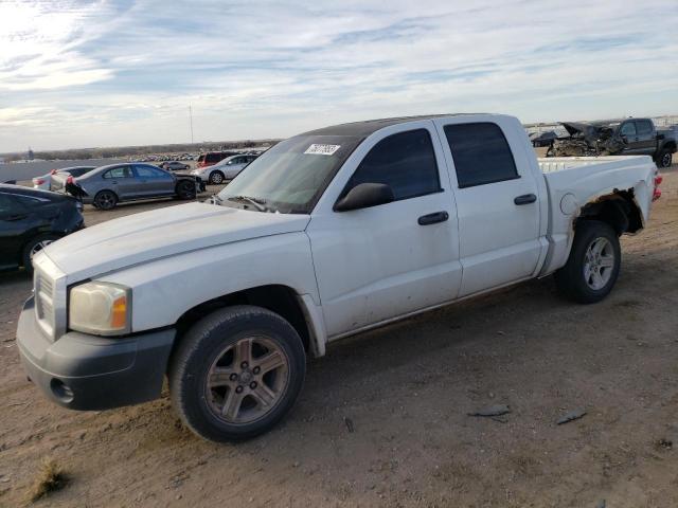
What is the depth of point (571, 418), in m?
3.479
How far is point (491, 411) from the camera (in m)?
3.596
